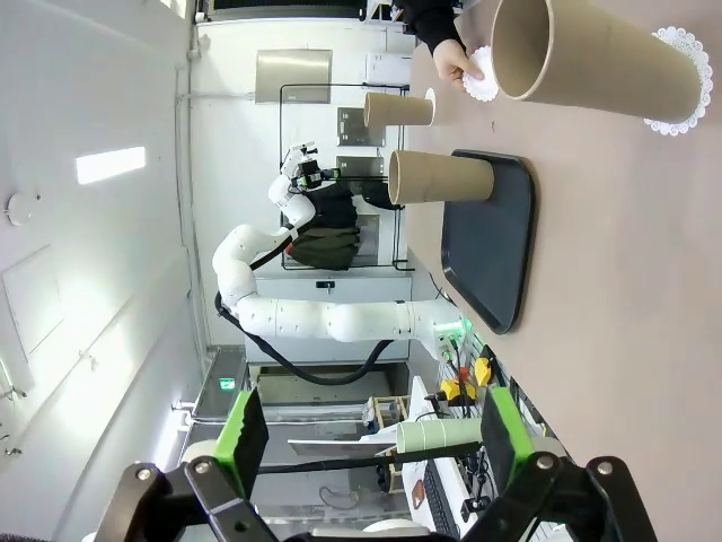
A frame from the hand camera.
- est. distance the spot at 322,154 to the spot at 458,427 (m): 3.84
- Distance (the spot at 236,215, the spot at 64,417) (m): 2.99
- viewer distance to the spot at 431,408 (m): 1.31
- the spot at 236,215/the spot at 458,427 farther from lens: spot at 236,215
